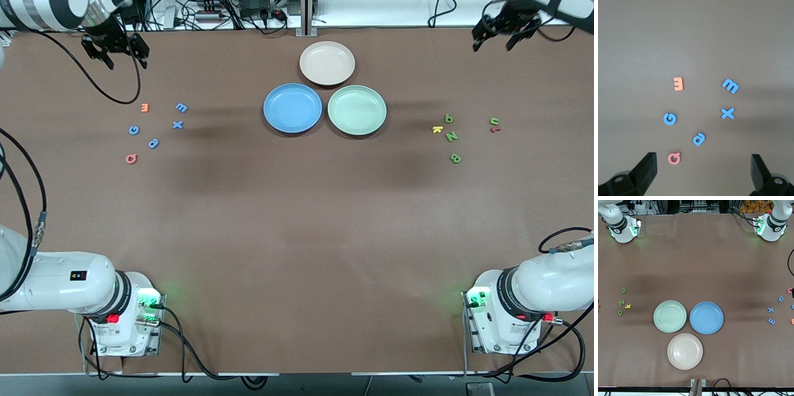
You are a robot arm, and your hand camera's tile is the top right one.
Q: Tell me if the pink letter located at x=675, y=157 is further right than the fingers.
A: no
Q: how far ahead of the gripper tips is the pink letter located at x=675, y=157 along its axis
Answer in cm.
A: 25.9
